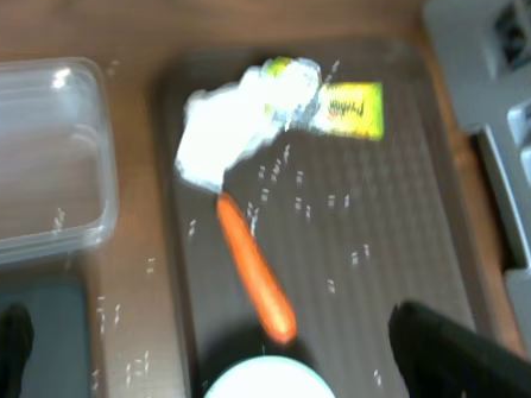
1. The carrot — real length (mm)?
About 142 mm
2. Does a 60 mm opening suffice to grasp the carrot across its width? (yes/no)
Yes
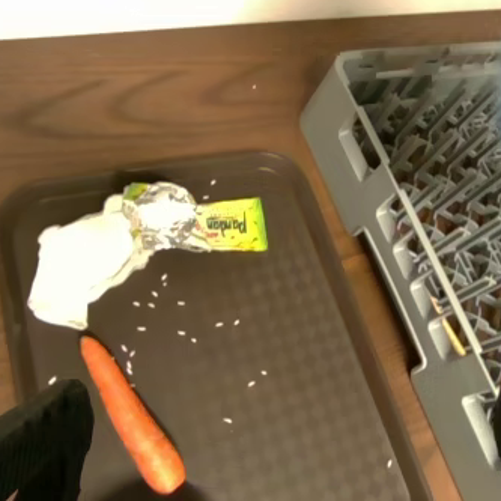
3. Does a 40 mm opening suffice to grasp the yellow-green snack wrapper across its width? (yes/no)
No
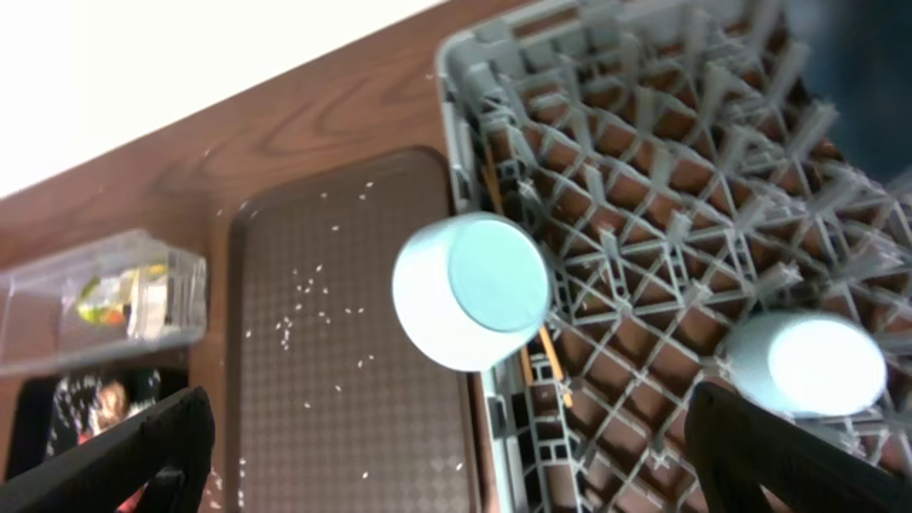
4. Does a 200 mm opening suffice to grasp the white cup at <470, 271> across its width? (yes/no)
Yes
